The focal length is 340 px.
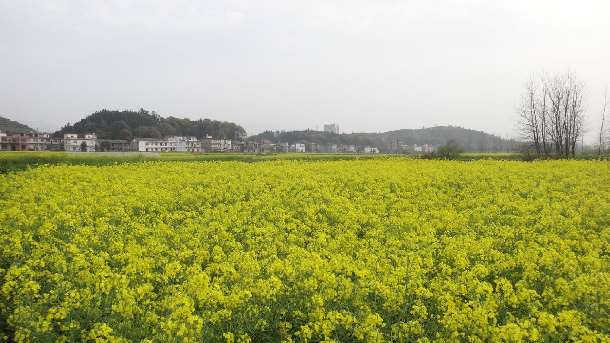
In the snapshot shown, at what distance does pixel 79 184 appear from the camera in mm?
13047

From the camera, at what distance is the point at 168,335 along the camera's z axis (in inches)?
134

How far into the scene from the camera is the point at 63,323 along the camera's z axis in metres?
4.31

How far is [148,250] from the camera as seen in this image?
20.0 ft

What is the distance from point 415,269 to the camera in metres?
5.09

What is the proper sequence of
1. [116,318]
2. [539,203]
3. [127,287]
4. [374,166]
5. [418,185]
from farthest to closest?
[374,166], [418,185], [539,203], [127,287], [116,318]

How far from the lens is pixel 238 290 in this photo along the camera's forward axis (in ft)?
14.3

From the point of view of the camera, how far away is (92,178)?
14742 mm

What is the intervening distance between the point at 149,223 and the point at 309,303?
5783 mm

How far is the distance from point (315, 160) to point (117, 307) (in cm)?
2843

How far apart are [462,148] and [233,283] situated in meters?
35.6

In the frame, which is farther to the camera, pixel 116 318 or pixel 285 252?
pixel 285 252

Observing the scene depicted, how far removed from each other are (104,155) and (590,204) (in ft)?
97.4

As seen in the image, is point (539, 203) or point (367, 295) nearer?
point (367, 295)

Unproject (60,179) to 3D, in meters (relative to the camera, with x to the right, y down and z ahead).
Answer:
(-9.55, 0.33, 13.43)

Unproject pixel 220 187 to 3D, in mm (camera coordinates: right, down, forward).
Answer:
(-3191, 606, 13031)

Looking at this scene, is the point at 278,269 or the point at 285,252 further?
the point at 285,252

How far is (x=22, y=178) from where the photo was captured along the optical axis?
13789mm

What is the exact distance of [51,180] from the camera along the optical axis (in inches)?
515

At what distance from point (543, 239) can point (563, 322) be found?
3.87 metres

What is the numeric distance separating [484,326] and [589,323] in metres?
1.61

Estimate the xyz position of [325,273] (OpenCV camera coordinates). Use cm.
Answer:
(28, 136, 459)

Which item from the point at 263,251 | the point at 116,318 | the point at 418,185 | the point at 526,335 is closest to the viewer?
the point at 526,335
